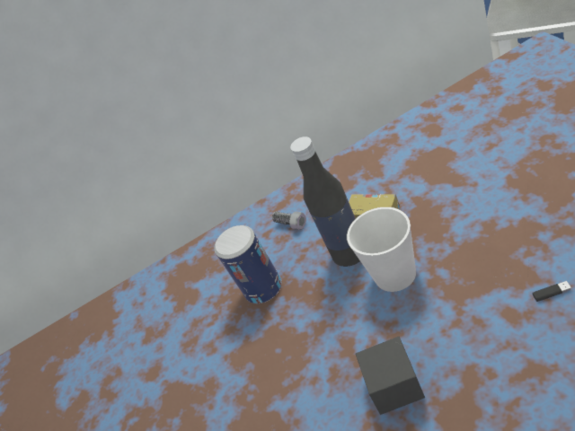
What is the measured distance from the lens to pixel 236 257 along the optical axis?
0.887 metres

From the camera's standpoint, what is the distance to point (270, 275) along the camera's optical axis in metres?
0.942

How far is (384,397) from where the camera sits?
73.6cm

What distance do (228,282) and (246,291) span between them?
0.090 m

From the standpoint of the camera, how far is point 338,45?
1.271 m

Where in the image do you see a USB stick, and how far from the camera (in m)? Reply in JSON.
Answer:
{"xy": [551, 291], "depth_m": 0.785}

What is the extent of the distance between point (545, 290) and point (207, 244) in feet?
1.927

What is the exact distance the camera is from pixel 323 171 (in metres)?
0.853

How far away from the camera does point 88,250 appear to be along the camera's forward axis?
4.267 feet

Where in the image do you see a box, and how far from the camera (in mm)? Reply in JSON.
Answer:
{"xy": [389, 375], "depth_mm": 734}

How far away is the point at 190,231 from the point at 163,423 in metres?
0.572

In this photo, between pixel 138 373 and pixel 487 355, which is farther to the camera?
pixel 138 373

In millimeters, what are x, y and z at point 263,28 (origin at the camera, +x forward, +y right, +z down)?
(1187, -47, -369)

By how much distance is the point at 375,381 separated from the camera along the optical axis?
2.413 ft

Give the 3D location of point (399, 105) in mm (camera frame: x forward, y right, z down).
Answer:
(1417, 263, -259)

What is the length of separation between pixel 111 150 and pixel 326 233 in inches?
20.74

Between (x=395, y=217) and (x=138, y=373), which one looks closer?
(x=395, y=217)

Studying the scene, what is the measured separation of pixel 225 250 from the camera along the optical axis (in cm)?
89.9

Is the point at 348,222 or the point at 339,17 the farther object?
the point at 339,17
